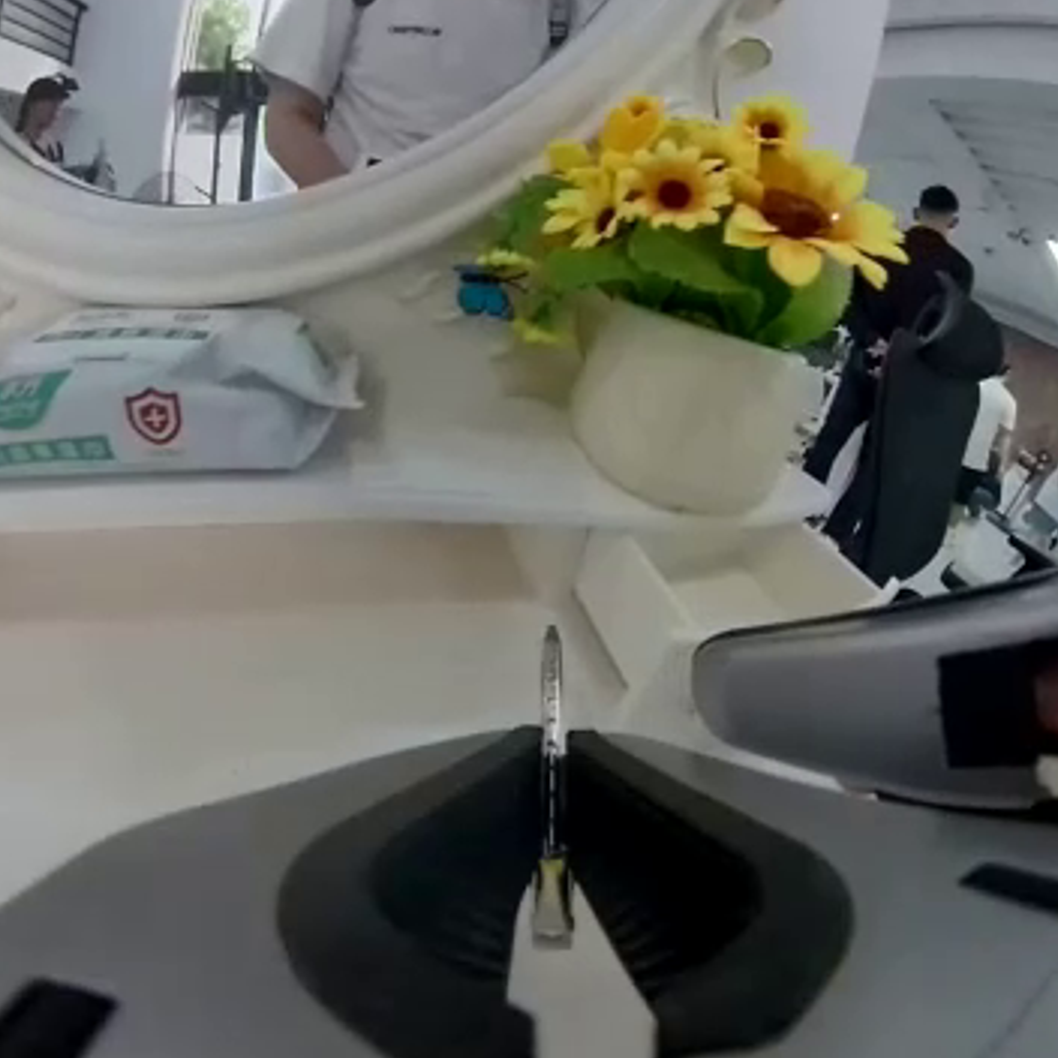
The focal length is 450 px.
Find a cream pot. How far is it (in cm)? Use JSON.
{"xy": [683, 398], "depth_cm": 17.8}
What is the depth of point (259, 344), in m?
0.141
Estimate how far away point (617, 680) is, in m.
0.224
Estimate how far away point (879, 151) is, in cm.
243.5
